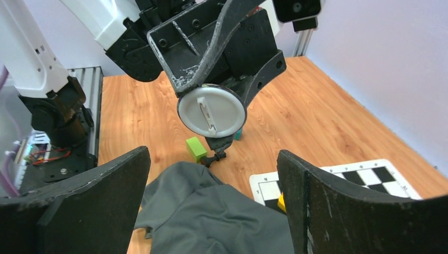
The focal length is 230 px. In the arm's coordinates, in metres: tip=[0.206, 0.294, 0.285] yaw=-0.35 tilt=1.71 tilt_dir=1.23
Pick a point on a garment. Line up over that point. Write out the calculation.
Garment: pixel (199, 219)
Spot straight below the gripper: (212, 153)
Error right in the picture ≈ -0.011 m
Error up in the picture ≈ 0.064 m, ignoring height (the point only appears below the landing spot because of the viewpoint)
Picture right, in the arm's axes = (cos(yaw), sin(yaw)) = (cos(-0.35), sin(-0.35)) = (0.939, -0.343)
Picture up, in the arm's axes = (-sin(yaw), cos(yaw)) = (0.343, 0.939)
Move = error right × picture right + error up × picture up = -0.011 × (0.939, -0.343) + 0.064 × (0.343, 0.939) = (0.012, 0.064) m
New position = tip + move = (0.206, 0.294) + (0.012, 0.064) = (0.218, 0.358) m
Length of the move = √(0.012² + 0.064²) = 0.065 m
Lined up already (within 0.02 m)? 0.065 ≥ 0.02, so no
